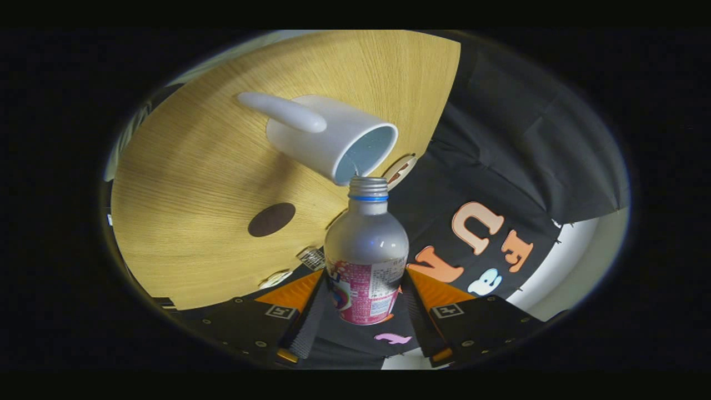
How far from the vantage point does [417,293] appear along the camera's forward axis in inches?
3.84

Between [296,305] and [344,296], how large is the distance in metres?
0.046

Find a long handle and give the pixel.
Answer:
[285,111]

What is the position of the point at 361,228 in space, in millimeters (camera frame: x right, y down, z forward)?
(0, 18, 110)

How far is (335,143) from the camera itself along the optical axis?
9.4 cm

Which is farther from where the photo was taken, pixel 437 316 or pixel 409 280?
pixel 409 280

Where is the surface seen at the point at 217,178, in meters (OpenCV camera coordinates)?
(-0.118, -0.023, 0.110)

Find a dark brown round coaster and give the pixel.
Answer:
(271, 219)

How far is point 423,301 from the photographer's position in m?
0.086

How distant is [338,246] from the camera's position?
11.1 centimetres

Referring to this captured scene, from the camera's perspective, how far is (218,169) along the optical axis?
10.5 cm

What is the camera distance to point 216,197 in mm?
120

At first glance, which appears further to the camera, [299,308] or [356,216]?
[356,216]

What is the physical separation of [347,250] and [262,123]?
0.406 ft

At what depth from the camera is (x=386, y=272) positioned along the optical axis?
0.363 feet

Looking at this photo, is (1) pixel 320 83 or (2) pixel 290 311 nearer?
(2) pixel 290 311

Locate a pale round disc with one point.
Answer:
[401, 169]

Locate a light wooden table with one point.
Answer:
(183, 183)

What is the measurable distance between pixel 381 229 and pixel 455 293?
72mm

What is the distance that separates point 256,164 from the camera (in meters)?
0.136
